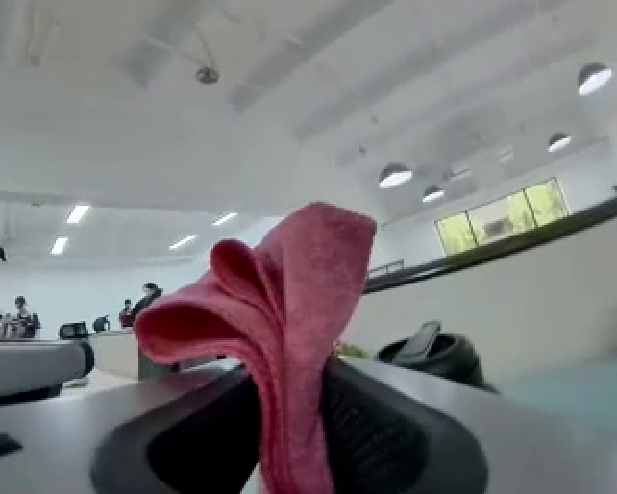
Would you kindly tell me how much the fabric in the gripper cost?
I can't tell its price from the photo.
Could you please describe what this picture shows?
A gripper holds up a pink cloth in a large white room with ceiling lights, a window and a few people in the background.
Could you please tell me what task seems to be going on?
Picking up or moving a cloth.
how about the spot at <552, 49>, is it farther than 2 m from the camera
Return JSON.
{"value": true}
